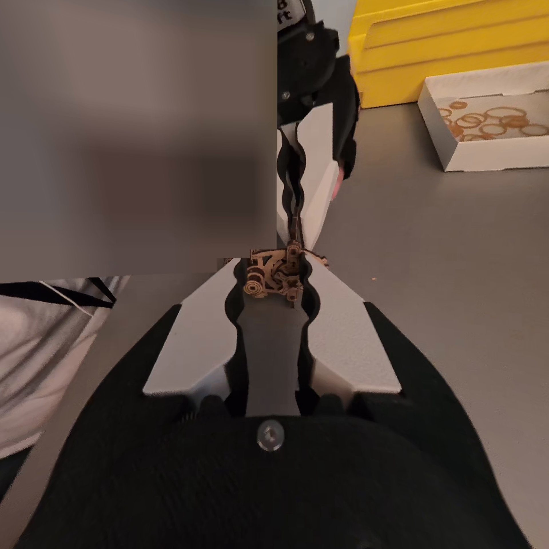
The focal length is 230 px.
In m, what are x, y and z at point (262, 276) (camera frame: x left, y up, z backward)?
(0.008, -0.001, -0.154)

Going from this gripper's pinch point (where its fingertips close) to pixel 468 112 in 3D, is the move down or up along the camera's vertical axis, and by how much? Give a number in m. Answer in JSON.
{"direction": "up", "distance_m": 0.213}

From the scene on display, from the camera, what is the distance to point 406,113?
353 millimetres

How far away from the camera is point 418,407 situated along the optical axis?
0.193ft

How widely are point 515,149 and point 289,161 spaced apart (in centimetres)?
23.8

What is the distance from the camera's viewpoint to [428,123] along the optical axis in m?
0.317

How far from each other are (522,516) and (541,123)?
405 millimetres

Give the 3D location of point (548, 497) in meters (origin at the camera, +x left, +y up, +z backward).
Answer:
(-0.137, -0.112, -0.115)

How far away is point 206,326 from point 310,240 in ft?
0.332

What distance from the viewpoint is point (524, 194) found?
0.228 metres

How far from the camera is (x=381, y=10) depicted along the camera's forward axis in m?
0.416

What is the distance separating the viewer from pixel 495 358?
0.503 ft

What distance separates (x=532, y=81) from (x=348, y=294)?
1.567ft

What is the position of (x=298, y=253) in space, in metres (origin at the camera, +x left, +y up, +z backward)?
(-0.015, 0.014, -0.148)

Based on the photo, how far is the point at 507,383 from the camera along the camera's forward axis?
0.145 meters

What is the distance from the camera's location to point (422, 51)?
312mm

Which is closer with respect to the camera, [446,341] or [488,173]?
[446,341]

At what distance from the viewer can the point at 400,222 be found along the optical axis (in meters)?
0.233

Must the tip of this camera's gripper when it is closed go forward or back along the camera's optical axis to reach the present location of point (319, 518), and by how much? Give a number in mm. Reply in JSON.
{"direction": "back", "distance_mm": 114}

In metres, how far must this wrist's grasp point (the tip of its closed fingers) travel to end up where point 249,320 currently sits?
0.072

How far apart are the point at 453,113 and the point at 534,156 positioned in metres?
0.142

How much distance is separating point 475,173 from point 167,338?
0.340m

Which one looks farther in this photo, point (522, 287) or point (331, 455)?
point (522, 287)

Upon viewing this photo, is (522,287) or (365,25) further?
(365,25)

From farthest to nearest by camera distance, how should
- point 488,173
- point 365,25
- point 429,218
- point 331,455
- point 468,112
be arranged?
point 365,25, point 468,112, point 488,173, point 429,218, point 331,455

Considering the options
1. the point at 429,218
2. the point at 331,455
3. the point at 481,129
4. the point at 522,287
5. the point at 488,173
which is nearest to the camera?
the point at 331,455

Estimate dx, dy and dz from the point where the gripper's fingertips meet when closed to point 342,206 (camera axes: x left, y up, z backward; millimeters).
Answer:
(-78, 64, -107)
